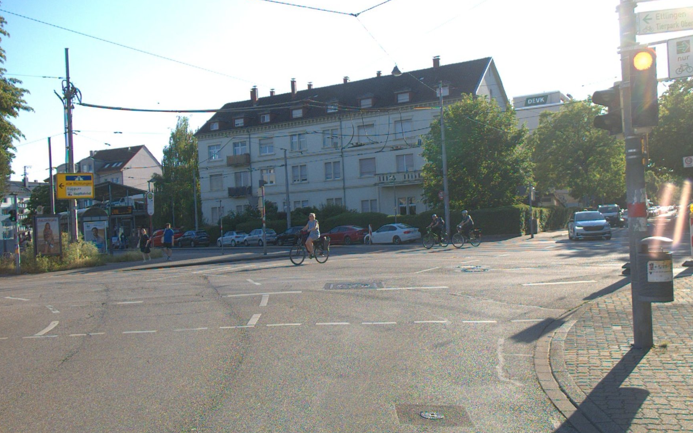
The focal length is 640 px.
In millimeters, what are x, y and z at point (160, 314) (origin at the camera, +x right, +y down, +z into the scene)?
(-3162, 1591, 10877)

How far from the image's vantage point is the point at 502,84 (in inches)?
2912

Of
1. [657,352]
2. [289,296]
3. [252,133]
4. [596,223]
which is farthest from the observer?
[252,133]

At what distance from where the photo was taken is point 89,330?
9685 millimetres

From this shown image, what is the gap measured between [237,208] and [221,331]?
71.3 m

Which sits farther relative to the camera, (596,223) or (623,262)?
(596,223)

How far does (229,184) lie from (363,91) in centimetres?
1976

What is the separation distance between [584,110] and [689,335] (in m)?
74.6

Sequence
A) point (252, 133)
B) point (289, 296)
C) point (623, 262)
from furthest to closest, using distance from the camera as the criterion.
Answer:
1. point (252, 133)
2. point (623, 262)
3. point (289, 296)

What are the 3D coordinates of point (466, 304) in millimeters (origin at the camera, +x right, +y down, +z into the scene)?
(2004, 1403, 10753)

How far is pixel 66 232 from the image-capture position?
131 ft

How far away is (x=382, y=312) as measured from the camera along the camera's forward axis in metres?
10.2

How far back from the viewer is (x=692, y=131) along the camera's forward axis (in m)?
45.8

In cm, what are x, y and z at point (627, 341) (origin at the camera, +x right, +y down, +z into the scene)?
(327, 138, 750)

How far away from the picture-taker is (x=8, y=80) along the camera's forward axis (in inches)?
1335

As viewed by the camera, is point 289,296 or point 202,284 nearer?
point 289,296

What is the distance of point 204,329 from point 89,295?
259 inches

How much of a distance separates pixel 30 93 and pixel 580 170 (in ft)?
206

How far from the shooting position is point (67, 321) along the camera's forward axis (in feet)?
34.8

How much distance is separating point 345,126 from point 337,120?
3.91 ft

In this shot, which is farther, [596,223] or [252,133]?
[252,133]

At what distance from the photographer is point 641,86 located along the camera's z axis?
6.87 meters

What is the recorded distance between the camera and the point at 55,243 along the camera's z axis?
103ft
